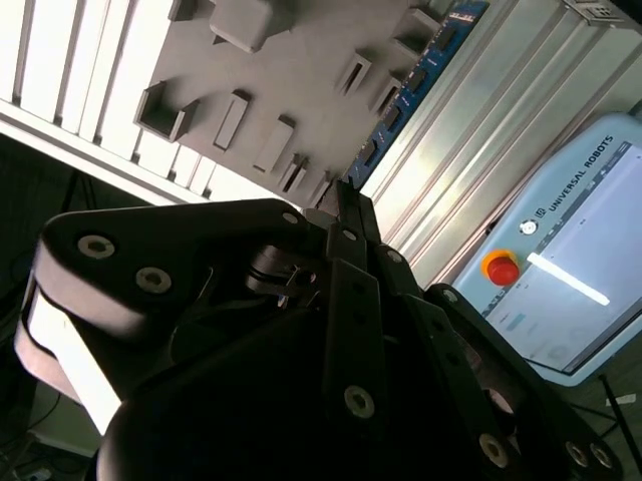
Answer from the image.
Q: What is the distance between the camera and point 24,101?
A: around 38.4 cm
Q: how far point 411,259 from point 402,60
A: around 21.3 cm
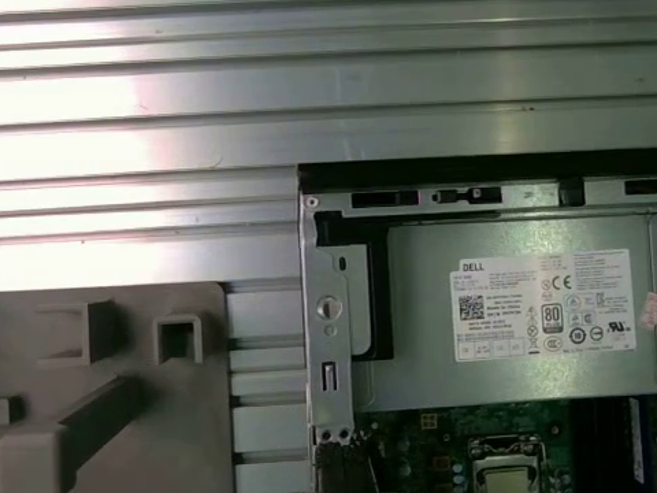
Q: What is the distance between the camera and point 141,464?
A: around 36.3 cm
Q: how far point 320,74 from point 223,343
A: around 20.2 cm
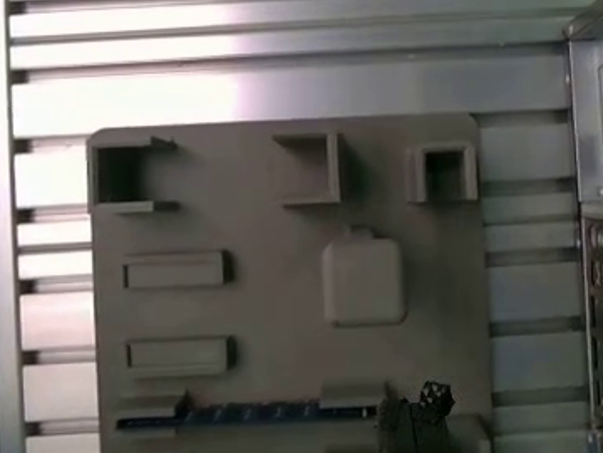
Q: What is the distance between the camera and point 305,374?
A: around 37.7 cm
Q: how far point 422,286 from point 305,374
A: around 8.1 cm
